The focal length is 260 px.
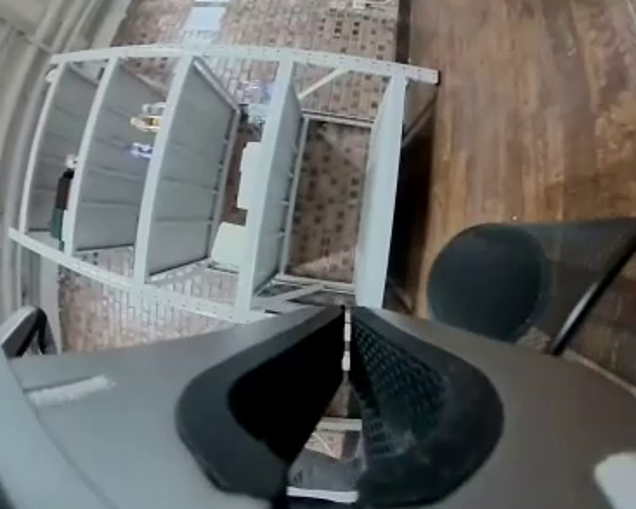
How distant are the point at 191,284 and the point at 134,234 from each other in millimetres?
436

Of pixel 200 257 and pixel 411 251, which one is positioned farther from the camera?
pixel 200 257

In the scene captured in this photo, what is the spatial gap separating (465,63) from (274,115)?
0.641m

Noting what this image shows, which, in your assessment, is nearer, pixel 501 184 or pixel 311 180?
pixel 501 184

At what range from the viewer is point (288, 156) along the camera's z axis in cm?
118.8

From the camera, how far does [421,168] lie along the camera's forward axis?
949mm

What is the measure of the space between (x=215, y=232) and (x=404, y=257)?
101.6 centimetres

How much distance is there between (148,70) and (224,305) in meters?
1.712

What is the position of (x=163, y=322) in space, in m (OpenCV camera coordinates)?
(-0.950, 0.457, 1.582)

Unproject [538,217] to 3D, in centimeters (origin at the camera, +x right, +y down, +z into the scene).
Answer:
(34.9, -4.0, 33.2)

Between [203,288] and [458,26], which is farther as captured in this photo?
[203,288]

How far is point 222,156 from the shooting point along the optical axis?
1.374m

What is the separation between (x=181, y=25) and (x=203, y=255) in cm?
161.2

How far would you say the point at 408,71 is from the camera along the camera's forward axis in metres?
0.737

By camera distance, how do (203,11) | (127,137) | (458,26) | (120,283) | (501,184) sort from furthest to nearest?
(203,11) → (127,137) → (120,283) → (458,26) → (501,184)

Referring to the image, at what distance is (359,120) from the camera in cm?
127.4

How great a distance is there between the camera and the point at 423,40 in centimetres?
91.6

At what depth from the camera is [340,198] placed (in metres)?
1.406

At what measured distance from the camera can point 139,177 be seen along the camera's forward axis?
128.4 cm

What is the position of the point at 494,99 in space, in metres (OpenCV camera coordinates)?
(0.388, -0.323, 0.422)

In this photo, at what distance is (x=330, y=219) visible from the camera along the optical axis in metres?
1.429

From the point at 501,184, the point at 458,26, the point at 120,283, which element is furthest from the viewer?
the point at 120,283

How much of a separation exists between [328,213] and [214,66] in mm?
1206
